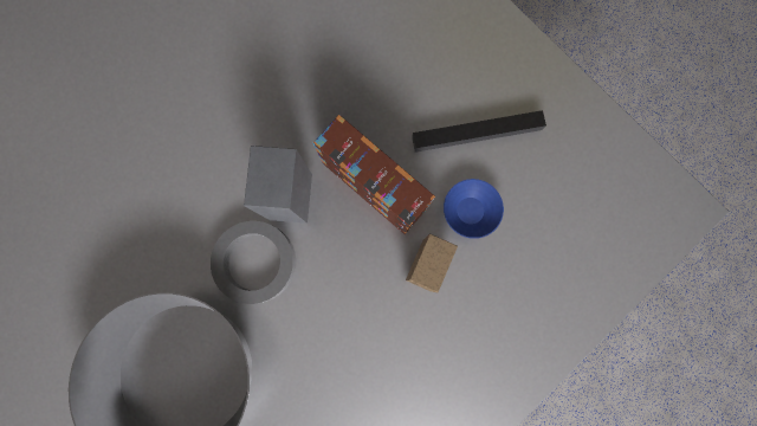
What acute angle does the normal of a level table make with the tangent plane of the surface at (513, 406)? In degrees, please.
90°
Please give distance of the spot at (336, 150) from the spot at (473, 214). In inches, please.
8.6 inches
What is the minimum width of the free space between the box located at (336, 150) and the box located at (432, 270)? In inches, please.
0.9 inches
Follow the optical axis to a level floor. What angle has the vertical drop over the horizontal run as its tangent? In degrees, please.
82°
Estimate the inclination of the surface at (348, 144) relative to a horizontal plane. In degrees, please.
0°
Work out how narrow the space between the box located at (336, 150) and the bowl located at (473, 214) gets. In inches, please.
0.8 inches
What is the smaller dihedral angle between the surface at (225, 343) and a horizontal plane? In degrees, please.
0°
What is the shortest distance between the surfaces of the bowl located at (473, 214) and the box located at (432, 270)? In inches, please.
0.9 inches
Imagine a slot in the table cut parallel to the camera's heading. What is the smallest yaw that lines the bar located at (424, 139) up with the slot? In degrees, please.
81°
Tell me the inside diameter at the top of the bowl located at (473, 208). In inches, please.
3.1 inches
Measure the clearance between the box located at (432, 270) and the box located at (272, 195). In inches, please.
6.1 inches
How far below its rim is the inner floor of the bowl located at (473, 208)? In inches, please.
0.8 inches
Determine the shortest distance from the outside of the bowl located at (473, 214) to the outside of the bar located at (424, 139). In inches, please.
2.2 inches
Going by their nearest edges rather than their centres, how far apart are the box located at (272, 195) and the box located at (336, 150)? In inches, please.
0.8 inches
